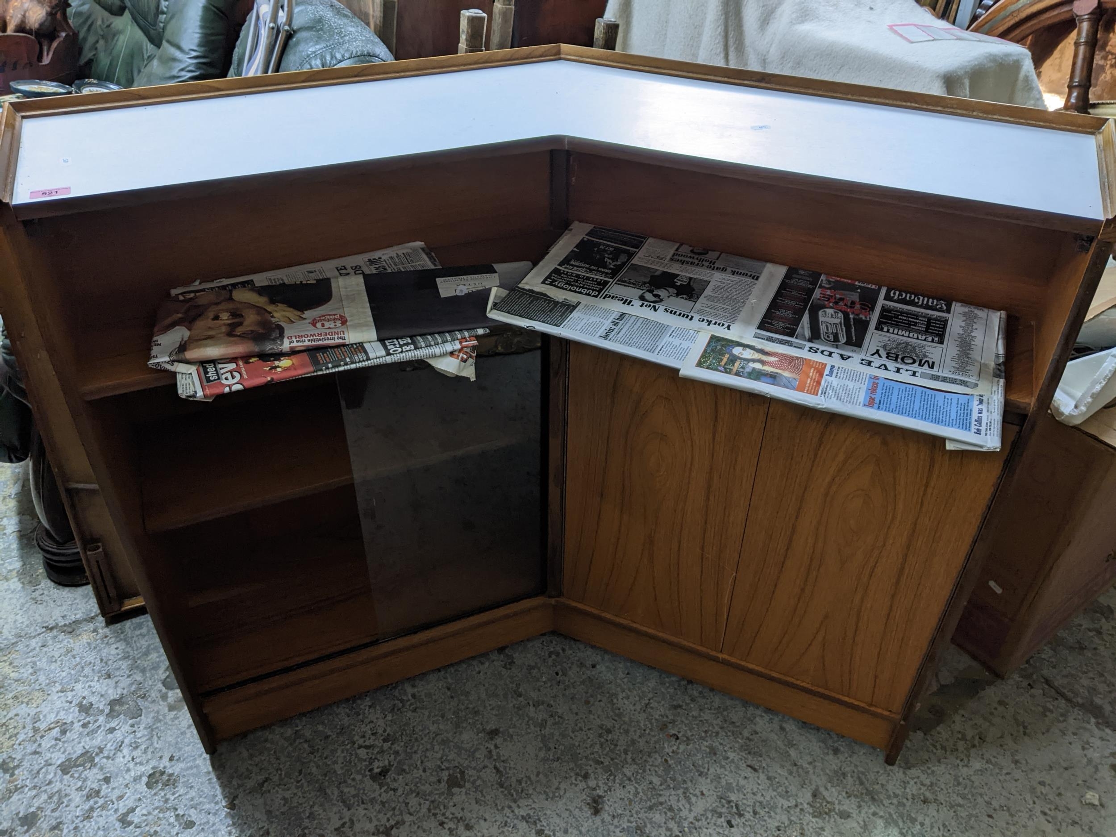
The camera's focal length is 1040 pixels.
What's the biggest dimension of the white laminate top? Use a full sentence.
In real life, the white laminate top is about 1.38 m long.
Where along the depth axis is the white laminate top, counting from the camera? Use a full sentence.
The range from the camera to the white laminate top is 1.43 m.
